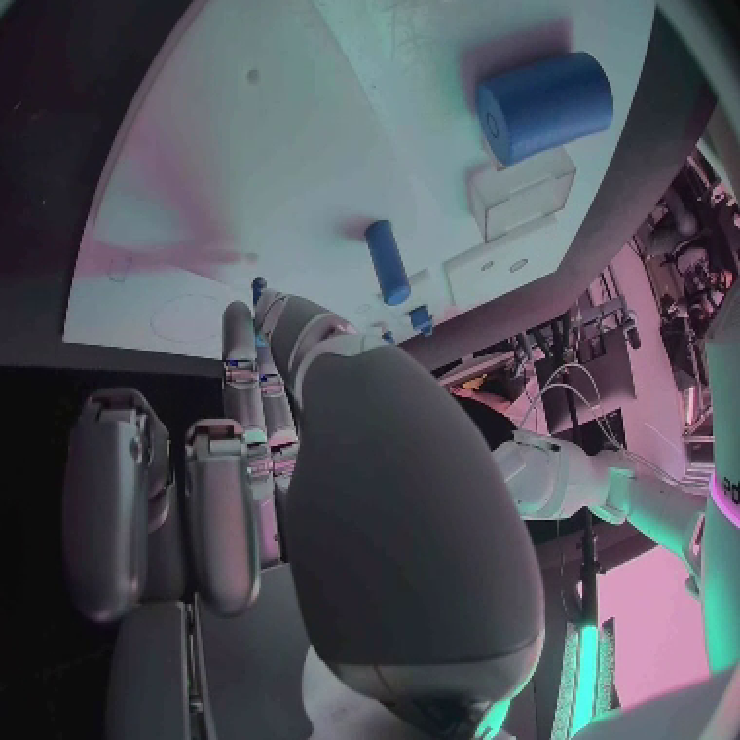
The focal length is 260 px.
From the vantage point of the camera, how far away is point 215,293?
0.535 ft

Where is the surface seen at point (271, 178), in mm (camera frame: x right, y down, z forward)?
(-43, -74, 107)

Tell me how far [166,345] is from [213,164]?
0.17m

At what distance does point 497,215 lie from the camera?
0.16m

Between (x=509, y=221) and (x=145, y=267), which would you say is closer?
(x=145, y=267)

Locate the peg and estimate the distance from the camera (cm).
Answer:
[386,259], 14.1 cm

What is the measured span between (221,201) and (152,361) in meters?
0.20

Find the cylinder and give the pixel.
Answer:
[546, 108]

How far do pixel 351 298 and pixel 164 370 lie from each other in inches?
8.55

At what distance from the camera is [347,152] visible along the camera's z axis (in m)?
0.11

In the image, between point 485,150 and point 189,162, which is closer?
point 189,162

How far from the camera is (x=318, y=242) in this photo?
0.532ft

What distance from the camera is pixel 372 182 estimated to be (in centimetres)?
13.3

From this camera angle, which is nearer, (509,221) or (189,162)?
(189,162)

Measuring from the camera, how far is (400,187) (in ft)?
0.47

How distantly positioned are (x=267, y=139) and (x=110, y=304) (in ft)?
0.45

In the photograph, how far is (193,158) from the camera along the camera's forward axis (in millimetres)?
77

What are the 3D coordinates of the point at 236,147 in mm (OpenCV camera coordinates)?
(-51, -75, 85)

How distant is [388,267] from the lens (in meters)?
0.14
